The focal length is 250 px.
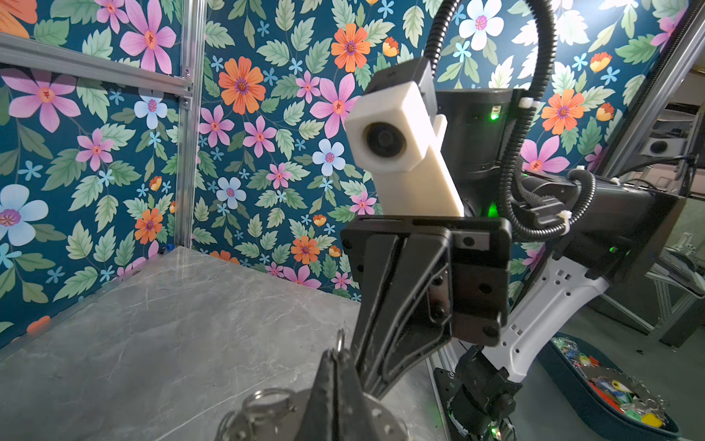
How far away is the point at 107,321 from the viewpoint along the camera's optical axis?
451mm

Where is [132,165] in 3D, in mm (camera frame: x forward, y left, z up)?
(537, 447, 118)

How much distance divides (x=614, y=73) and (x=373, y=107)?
76.0cm

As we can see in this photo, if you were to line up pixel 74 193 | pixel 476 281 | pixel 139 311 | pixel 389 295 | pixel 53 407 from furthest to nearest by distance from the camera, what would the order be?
pixel 139 311 → pixel 74 193 → pixel 53 407 → pixel 476 281 → pixel 389 295

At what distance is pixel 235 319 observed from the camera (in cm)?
53.6

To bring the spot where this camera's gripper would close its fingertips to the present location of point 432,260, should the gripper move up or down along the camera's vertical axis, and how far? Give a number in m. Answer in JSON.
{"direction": "up", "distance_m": 0.033}

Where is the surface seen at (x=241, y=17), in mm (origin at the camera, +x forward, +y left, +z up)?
(571, 223, 448)

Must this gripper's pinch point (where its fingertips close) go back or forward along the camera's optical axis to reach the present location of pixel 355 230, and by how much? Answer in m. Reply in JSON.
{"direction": "forward", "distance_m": 0.075}

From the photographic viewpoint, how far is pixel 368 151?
0.133 m

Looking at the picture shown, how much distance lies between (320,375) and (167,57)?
2.353ft

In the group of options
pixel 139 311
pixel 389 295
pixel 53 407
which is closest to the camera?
pixel 389 295

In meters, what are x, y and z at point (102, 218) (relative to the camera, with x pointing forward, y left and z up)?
(0.499, 0.477, 0.010)

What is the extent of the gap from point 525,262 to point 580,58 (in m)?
0.464

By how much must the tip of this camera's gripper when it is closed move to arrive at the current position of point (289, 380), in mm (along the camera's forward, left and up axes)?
(356, 87, -218)

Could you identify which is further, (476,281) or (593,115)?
(593,115)

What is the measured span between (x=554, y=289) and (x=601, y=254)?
0.236 ft

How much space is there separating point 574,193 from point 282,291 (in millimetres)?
600

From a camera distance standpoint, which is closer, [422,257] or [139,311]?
[422,257]

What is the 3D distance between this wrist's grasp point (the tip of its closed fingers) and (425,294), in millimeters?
68

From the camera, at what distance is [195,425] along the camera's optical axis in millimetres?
354

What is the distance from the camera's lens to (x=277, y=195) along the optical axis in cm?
70.3

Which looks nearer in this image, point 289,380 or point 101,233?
point 289,380

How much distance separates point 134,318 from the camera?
0.470m

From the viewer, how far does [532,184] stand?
0.222 m

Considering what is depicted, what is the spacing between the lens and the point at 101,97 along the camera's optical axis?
43.9cm

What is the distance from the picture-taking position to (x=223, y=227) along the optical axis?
0.750 m

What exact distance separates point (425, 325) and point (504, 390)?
1.282 ft
